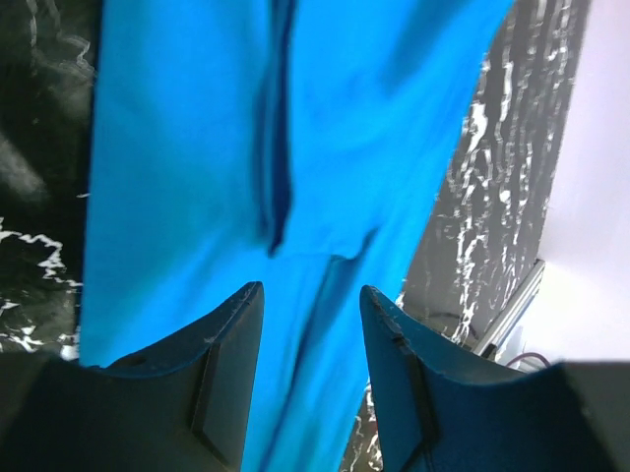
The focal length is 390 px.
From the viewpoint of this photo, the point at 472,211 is 38 centimeters away.
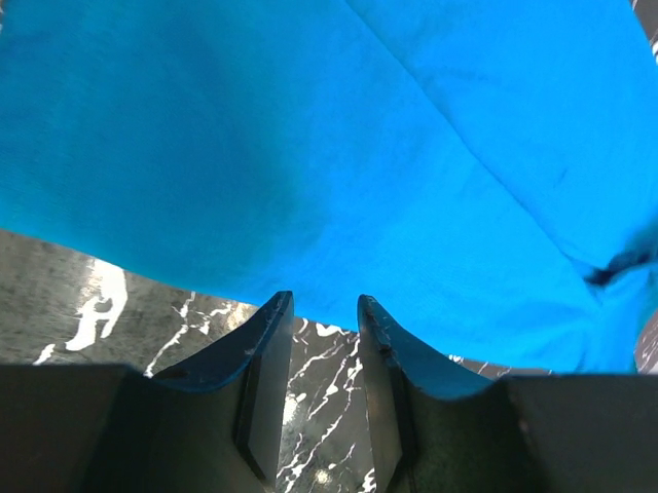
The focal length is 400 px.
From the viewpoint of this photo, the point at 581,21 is 19 centimeters away.
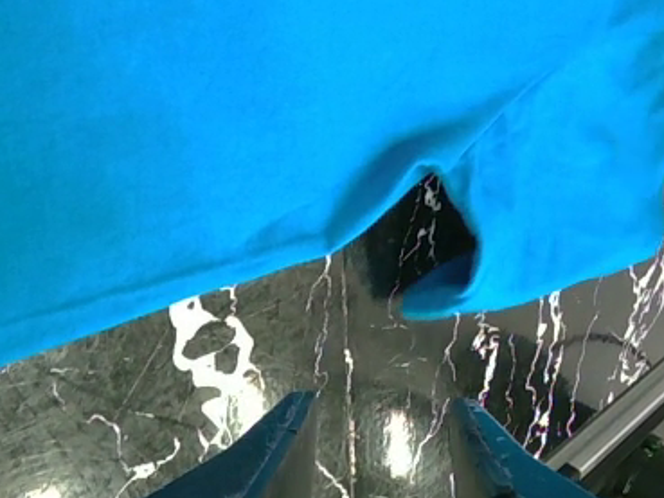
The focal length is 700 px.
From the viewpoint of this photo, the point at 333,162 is 21 centimeters away.
